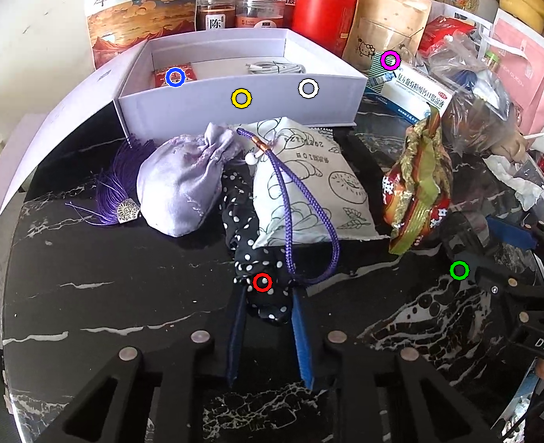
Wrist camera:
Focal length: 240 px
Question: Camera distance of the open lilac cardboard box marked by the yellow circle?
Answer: Roughly 176 millimetres.

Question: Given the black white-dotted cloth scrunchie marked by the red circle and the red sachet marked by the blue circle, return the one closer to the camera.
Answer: The black white-dotted cloth scrunchie.

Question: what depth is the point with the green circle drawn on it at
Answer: Roughly 126 millimetres.

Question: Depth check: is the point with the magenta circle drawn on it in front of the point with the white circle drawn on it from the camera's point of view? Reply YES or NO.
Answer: NO.

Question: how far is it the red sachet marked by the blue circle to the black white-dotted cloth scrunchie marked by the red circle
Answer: Roughly 280 millimetres.

